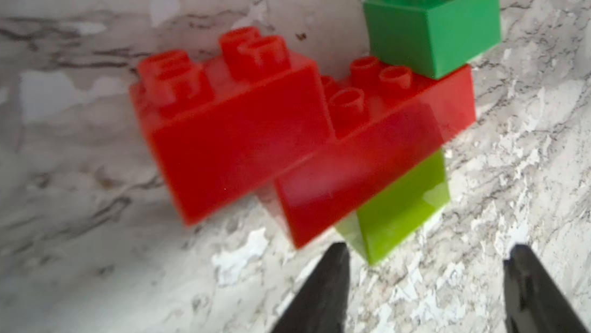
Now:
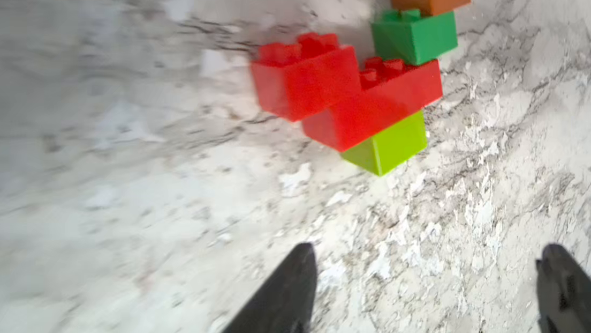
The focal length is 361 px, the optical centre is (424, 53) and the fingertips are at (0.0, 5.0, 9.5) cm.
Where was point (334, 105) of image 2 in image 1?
[284, 174]
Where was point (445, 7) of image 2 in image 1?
out of view
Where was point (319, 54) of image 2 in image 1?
[251, 83]
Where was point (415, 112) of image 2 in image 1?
[431, 152]
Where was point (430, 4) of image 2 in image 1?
out of view
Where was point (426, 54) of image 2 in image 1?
[452, 59]
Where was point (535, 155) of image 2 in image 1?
[581, 156]
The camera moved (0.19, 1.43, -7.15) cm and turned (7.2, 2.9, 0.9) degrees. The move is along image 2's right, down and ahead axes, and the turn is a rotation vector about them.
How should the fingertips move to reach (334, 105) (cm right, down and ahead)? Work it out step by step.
Match in image 1: (284, 174)
Lens distortion: small
Corrected for the turn = (284, 174) rotated by (-7.2, -2.9, -0.9) degrees = (257, 233)
Parallax in y = 233 − 105 = 128 px
Pixels from centre = 233 − 53 = 180 px
Depth = (focal length × move down − pixels from centre × move ahead) ÷ parallax = (361 × 1.43 − 180 × (-7.15)) ÷ 128 = (516.23 − (-1287)) ÷ 128 = 1803.23 ÷ 128 = 14.1 cm
Right of the camera = (x − centre x) × depth ÷ focal length = (334 − 424) × 14.1 ÷ 361 = -3.5 cm
Down from the camera = (y − centre y) × depth ÷ focal length = (105 − 53) × 14.1 ÷ 361 = 2.0 cm
From the fingertips = (right, down, depth) − fingertips = (-3.5, 2.0, 14.1) − (0.0, 5.0, 9.5) = (-3.5, -3.0, 4.6) cm
Between the fingers? no
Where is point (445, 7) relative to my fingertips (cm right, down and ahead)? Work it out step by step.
Match in image 1: out of view, so can't triangulate
Depth ≈ 18.3 cm
Right of the camera = (x − centre x) × depth ÷ focal length = (445 − 424) × 18.3 ÷ 361 = 1.1 cm
Down from the camera = (y − centre y) × depth ÷ focal length = (7 − 53) × 18.3 ÷ 361 = -2.3 cm
From the fingertips = (right, down, depth) − fingertips = (1.1, -2.3, 18.3) − (0.0, 5.0, 9.5) = (1.1, -7.3, 8.8) cm
Between the fingers? no
